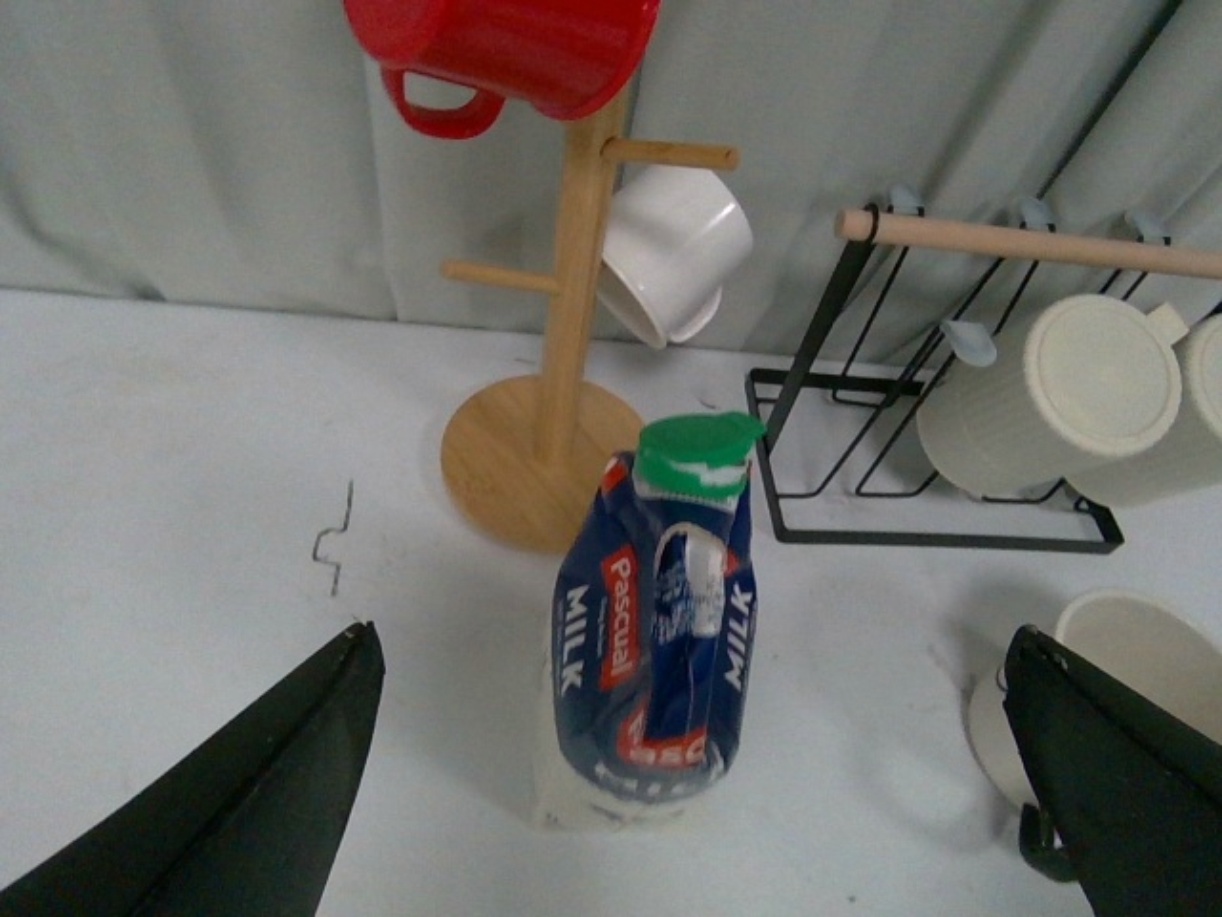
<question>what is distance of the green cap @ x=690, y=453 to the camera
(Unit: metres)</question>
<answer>About 0.198m.</answer>
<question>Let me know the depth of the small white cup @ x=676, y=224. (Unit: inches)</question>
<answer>Approximately 13.6in.</answer>
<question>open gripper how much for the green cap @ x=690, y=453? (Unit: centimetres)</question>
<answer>2.8cm, roughly.</answer>
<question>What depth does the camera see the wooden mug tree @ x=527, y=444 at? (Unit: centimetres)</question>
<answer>It's roughly 44.4cm from the lens.</answer>
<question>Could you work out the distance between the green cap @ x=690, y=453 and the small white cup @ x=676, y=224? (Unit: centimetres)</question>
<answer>It's about 18.2cm.</answer>
